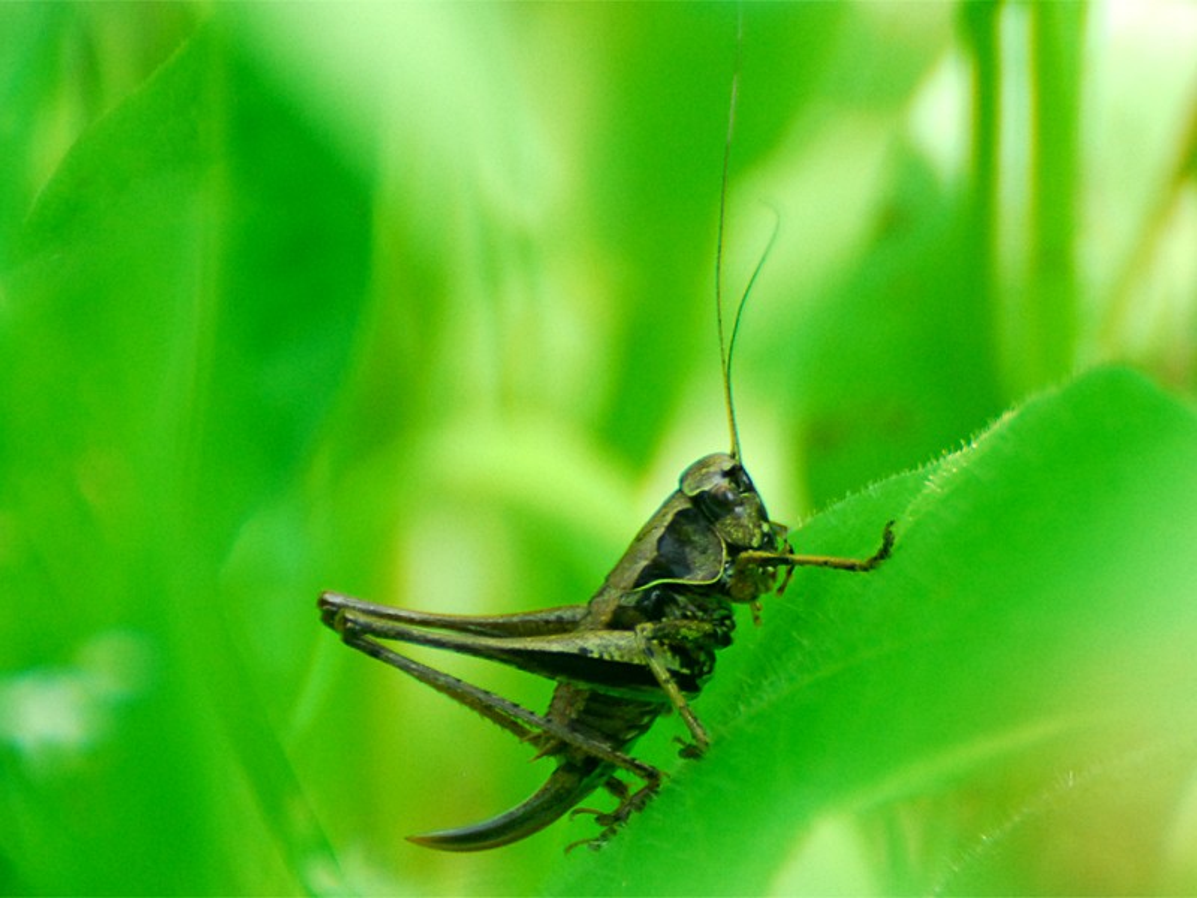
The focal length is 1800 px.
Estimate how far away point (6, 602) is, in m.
0.090
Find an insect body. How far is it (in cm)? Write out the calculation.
Location: (612, 639)
Edge pixels: (409, 837), (762, 508)
Span in the image = √((762 - 409)² + (837 - 508)²) = 483 px
True span ≈ 2.5 cm
Distance = focal length × true span / span in the image = 1800 × 2.5 / 483 = 9.3 cm
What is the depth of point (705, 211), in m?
0.113
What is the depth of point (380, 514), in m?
0.103
